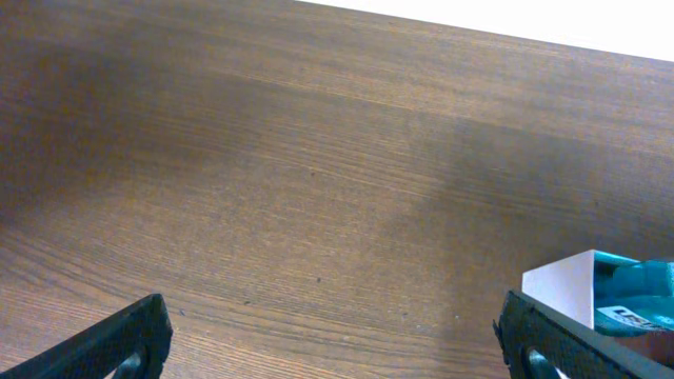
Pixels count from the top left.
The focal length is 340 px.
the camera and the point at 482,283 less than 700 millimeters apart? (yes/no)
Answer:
yes
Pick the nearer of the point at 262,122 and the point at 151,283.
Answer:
the point at 151,283
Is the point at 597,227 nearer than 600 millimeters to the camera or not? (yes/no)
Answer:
yes
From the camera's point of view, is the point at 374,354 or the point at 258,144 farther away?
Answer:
the point at 258,144
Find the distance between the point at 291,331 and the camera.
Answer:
297 millimeters
